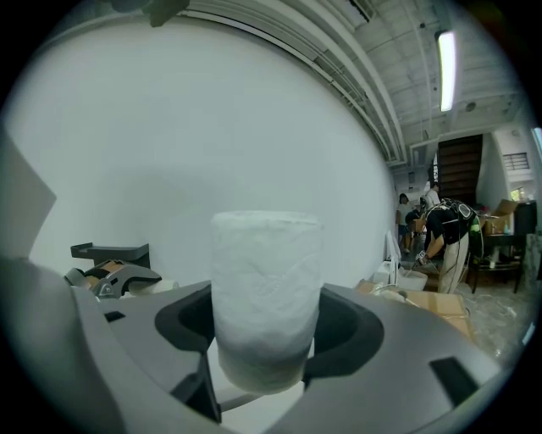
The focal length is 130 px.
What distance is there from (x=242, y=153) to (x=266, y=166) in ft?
0.32

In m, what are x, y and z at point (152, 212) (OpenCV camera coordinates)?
(-0.298, -0.012, 0.255)

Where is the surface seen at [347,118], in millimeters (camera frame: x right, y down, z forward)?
(802, -1033, 1016)

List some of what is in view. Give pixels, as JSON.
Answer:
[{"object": "roll", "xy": [268, 297]}, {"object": "person", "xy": [445, 238]}, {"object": "holder", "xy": [109, 252]}]

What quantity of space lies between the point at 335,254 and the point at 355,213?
39.1 centimetres

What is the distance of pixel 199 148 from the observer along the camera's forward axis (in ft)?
1.06

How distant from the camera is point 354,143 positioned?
0.99 m

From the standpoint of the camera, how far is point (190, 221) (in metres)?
0.31

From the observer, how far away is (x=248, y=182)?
0.41 m

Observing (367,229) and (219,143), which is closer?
(219,143)

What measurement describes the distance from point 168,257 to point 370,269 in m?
1.55

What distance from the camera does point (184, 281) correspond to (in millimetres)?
282

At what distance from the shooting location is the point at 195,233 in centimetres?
31.1

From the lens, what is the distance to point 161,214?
26.7 cm

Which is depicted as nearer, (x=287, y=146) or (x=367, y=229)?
(x=287, y=146)

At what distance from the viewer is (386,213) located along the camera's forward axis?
1.57 metres

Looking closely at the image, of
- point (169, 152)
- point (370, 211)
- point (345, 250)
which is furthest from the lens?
point (370, 211)

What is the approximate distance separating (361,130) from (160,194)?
6.681ft
